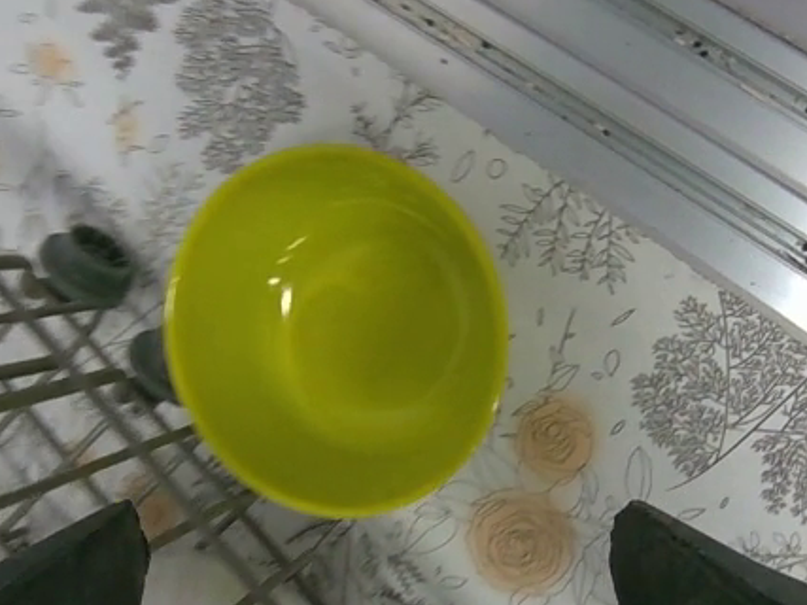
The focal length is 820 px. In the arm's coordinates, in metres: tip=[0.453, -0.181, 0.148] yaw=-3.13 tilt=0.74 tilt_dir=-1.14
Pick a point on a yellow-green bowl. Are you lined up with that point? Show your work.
Yellow-green bowl: at (335, 305)
Going straight down, the gripper lands at: (495, 416)
Offset right in the picture ≈ -0.066 m
Offset up in the picture ≈ 0.028 m
Picture right, in the arm's axes = (cos(yaw), sin(yaw)) = (cos(-3.13), sin(-3.13)) = (-1.000, -0.012)
Picture up, in the arm's axes = (-sin(yaw), cos(yaw)) = (0.012, -1.000)
Move = offset right × picture right + offset up × picture up = -0.066 × (-1.000, -0.012) + 0.028 × (0.012, -1.000) = (0.066, -0.027) m
New position = tip + move = (0.453, -0.181) + (0.066, -0.027) = (0.519, -0.208) m
Length of the move = √(0.066² + (-0.027)²) = 0.071 m
Lined up (within 0.02 m)? 0.071 ≥ 0.02, so no
